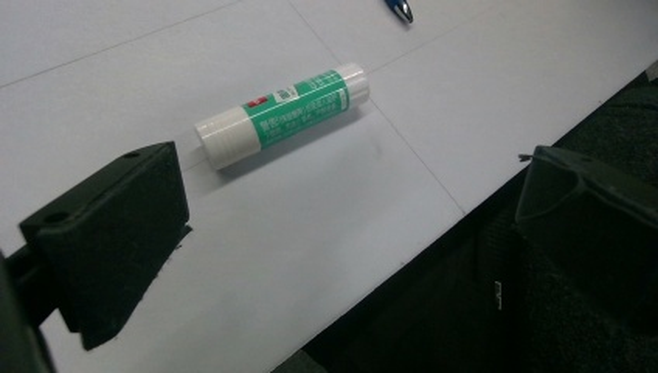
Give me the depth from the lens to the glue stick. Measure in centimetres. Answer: approximately 16.9 cm
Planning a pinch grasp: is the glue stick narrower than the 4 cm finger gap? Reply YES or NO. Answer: YES
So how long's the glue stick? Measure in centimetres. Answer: approximately 9.5 cm
